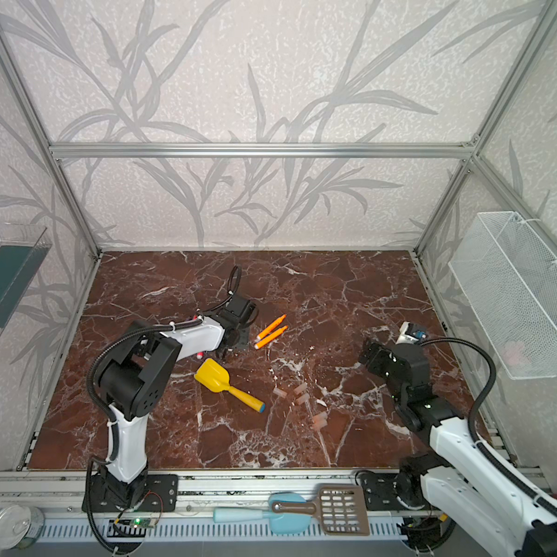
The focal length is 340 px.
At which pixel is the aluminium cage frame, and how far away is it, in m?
(93, 245), 1.235 m
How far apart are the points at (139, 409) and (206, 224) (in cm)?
79.1
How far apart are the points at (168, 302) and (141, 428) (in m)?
0.532
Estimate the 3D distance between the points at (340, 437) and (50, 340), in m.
0.852
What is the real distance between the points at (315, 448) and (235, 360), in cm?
30.1
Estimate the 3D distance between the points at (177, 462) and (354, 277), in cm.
77.7
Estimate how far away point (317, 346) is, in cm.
99.4
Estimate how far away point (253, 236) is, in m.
1.243
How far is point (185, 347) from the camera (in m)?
0.604
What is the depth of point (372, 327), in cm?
103.4
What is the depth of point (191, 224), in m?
1.201
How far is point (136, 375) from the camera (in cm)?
52.2
